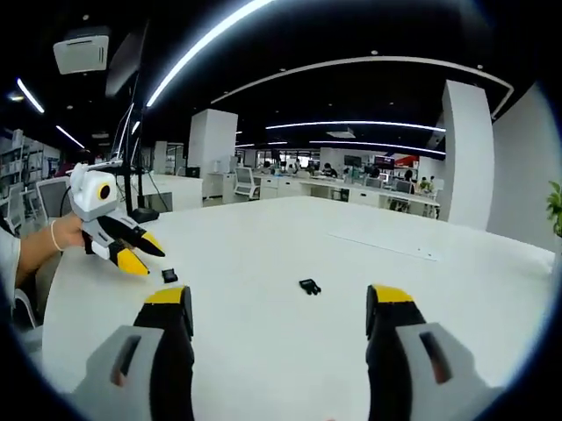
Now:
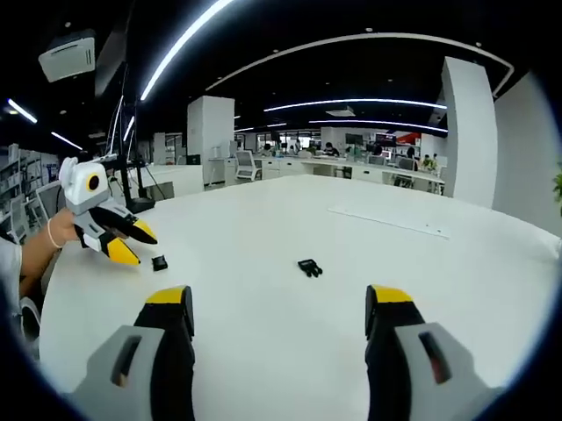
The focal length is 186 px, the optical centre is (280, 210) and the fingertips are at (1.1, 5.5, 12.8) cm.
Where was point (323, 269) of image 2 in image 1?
[321, 288]
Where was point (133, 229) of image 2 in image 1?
[142, 241]
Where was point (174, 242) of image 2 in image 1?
[181, 255]
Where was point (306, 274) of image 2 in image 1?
[306, 292]
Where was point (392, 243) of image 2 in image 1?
[384, 266]
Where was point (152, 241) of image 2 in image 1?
[160, 254]
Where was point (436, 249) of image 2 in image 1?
[430, 271]
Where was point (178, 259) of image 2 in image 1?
[185, 270]
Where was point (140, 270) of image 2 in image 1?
[148, 280]
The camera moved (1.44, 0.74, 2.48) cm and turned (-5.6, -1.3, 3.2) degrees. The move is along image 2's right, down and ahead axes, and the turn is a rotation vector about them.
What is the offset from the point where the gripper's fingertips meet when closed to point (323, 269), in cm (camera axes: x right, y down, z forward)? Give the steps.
Same point in image 1: (321, 288)
Lens distortion: small
With the camera's turn undone = (321, 288) rotated by (5.6, 1.3, -3.2) degrees = (328, 265)
Shift in x = 328 - 323 = 5 px, too small to triangulate
Estimated depth ≈ 20.7 cm
Right of the camera ≈ 5.1 cm
Down from the camera ≈ 7.0 cm
From the fingertips = (right, down, depth) - fingertips = (5.1, 7.0, 20.7) - (1.1, 5.5, 12.8) = (4.0, 1.5, 7.9) cm
Between the fingers? no
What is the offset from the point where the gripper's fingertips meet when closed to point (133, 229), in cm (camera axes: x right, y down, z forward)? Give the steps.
Same point in image 1: (142, 241)
Lens distortion: too large to triangulate
Estimated depth ≈ 20.8 cm
Right of the camera ≈ -21.4 cm
Down from the camera ≈ 2.8 cm
From the fingertips = (right, down, depth) - fingertips = (-21.4, 2.8, 20.8) - (1.1, 5.5, 12.8) = (-22.5, -2.7, 8.0) cm
Between the fingers? no
